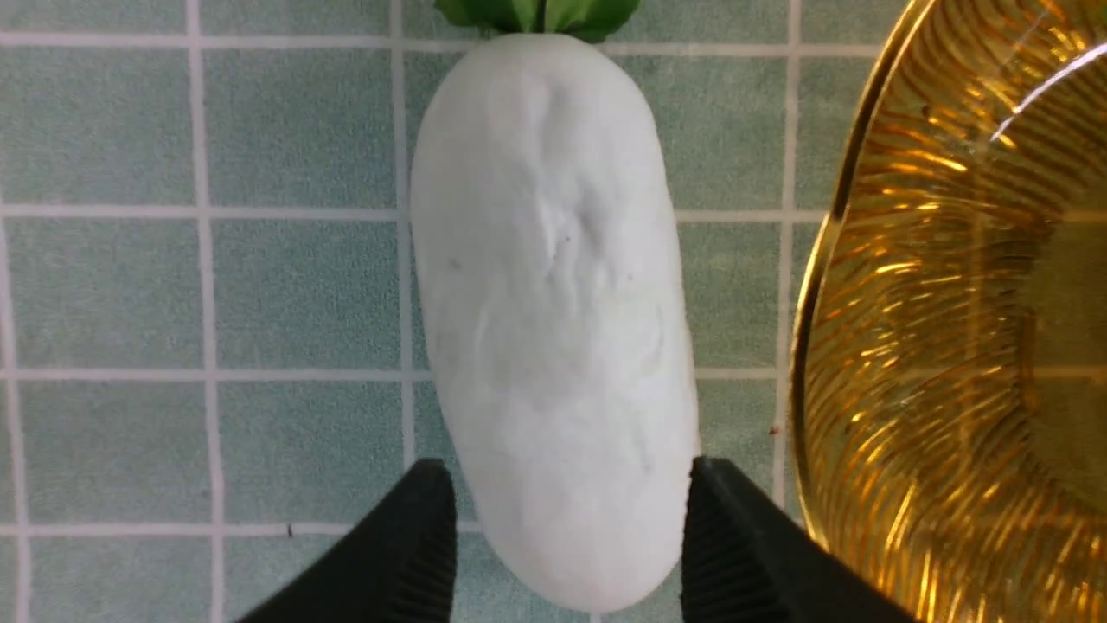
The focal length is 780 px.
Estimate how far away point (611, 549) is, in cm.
15.2
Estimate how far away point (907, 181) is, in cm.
18.7
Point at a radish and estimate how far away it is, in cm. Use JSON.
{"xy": [551, 288], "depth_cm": 14.3}
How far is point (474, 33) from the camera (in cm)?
18.6
